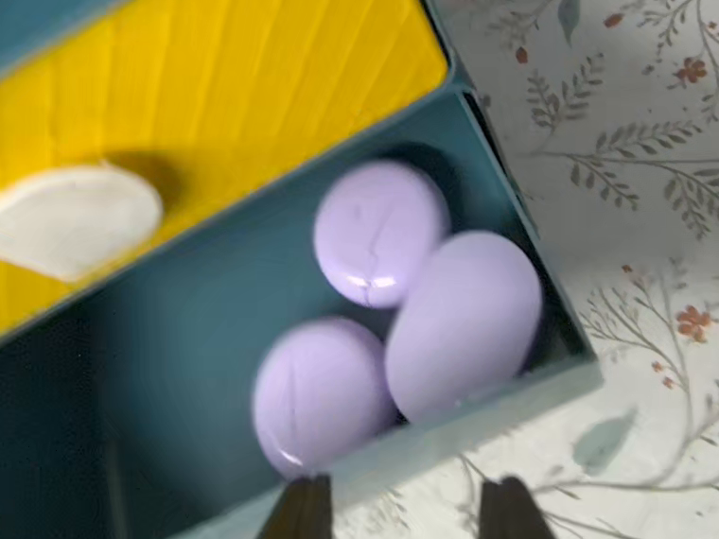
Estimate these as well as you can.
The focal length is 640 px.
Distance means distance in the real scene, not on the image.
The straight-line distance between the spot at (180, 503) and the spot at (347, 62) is 0.171 metres.
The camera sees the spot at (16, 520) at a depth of 0.221 metres.
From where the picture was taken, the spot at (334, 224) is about 0.226 metres away.
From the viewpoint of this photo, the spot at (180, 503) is 0.250 metres away.
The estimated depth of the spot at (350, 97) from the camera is 0.155 metres.
